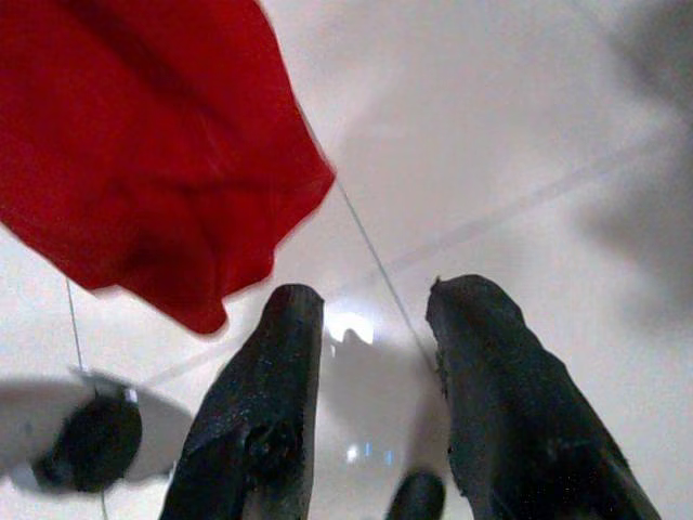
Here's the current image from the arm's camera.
**What's the camera's distance to point <122, 475> in meters? Roughly is fine.**
0.36 m

**does point <234, 393> sit closer to the lens than point <175, 151> does
Reply YES or NO.**
YES

**Quick one: depth of point <203, 416> in meters? Roughly is fine.**
0.06 m

**Give me the depth of point <126, 439>. In meters, please. Roughly is fine.**
0.36 m

**I'd like the distance from the camera to point <538, 193>. In meters, please. Roughly is fine.**
0.71 m

**need distance point <175, 151> to point <484, 261>
In meters, please. Roughly is fine.**
0.60 m

**Point <484, 261> is how far from the camera in meters? Roughly is fine.**
0.68 m

